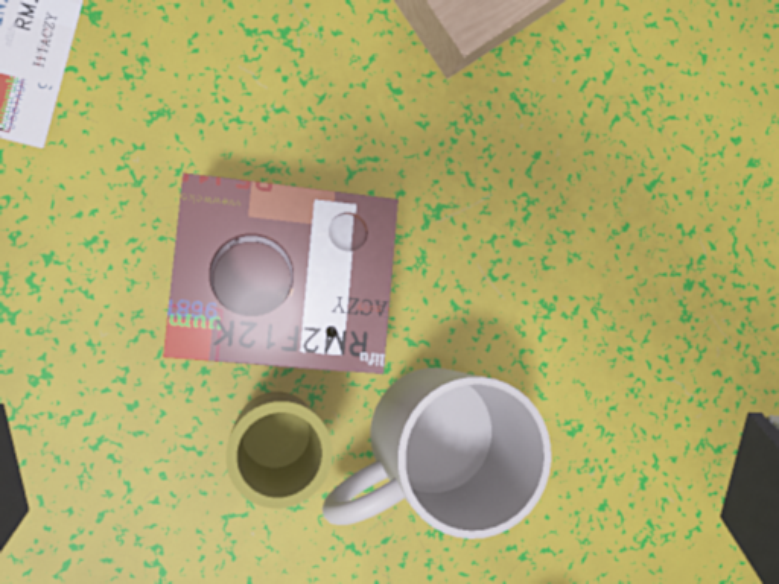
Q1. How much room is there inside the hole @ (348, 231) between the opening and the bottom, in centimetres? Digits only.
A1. 0.7

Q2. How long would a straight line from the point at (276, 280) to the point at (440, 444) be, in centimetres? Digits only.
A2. 12.8

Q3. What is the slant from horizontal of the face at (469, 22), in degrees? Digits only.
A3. 0

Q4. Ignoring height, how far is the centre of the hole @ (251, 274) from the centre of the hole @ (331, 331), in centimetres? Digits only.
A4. 4.5

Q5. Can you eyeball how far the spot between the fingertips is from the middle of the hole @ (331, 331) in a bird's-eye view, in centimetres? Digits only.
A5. 2.5

